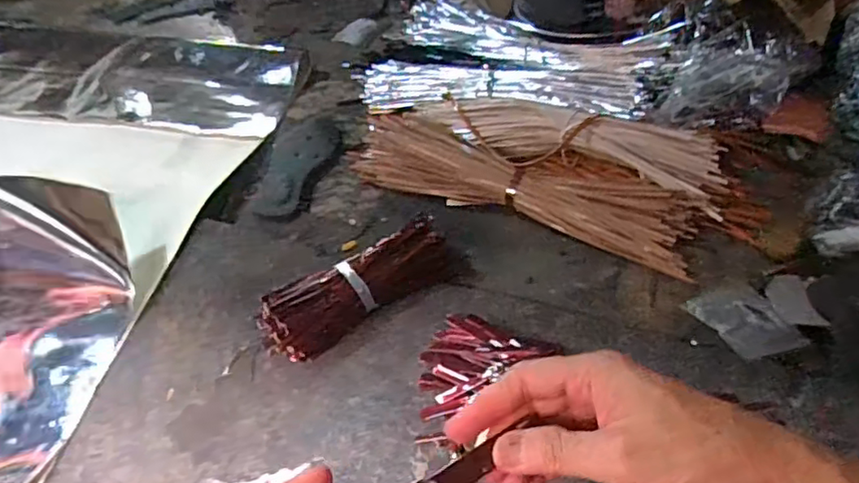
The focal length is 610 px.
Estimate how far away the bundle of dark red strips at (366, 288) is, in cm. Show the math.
Edge pixels: (265, 338), (448, 245)
Actual size ≈ 26.6 cm
Size in pixels = √((448 - 265)² + (338 - 245)²) = 205 px
Distance from the camera = focal length × actual size / size in pixels = 610 × 26.6 / 205 = 79.2 cm
